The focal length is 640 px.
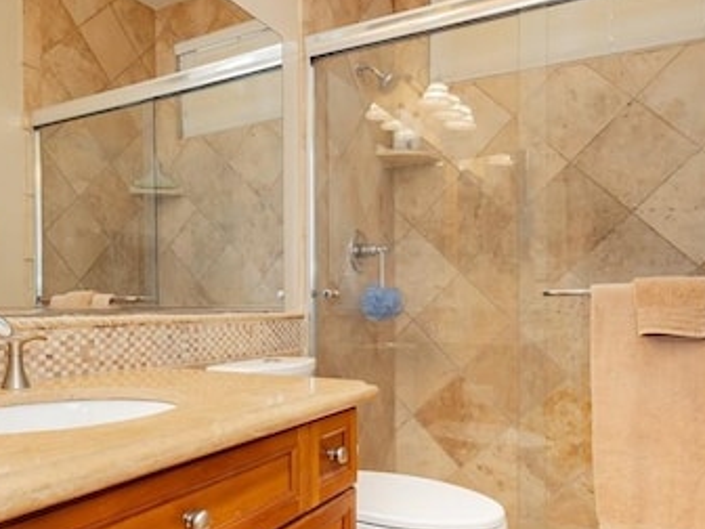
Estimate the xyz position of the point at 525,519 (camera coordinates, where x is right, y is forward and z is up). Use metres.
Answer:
(0.57, 2.20, -0.86)

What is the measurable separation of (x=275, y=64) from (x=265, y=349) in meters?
0.92

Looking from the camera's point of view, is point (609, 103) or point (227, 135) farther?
point (609, 103)

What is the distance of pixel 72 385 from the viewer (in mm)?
1142

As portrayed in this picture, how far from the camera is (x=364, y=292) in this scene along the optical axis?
2.38 m

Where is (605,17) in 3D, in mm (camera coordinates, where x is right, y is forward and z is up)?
(781, 2190, 772)

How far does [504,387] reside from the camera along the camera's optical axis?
7.70ft

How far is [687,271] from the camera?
2.26 metres

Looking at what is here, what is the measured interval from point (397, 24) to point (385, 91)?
27cm

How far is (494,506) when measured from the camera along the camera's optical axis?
1459 mm

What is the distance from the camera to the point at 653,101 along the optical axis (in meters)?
2.32

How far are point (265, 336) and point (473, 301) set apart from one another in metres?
0.85

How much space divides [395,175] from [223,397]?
1640mm

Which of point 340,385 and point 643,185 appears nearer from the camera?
point 340,385

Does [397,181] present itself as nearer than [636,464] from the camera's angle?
No

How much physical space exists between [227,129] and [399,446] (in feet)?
4.41

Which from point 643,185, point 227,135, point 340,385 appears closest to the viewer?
point 340,385

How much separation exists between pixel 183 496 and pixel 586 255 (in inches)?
73.7

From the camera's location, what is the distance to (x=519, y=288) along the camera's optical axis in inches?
91.4

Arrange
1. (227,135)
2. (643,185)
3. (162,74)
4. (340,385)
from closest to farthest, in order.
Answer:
(340,385) → (162,74) → (227,135) → (643,185)

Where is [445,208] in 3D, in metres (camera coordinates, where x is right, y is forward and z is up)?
(0.33, 2.43, 0.20)

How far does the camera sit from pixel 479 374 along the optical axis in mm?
2380

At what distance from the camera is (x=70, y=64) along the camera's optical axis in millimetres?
1325
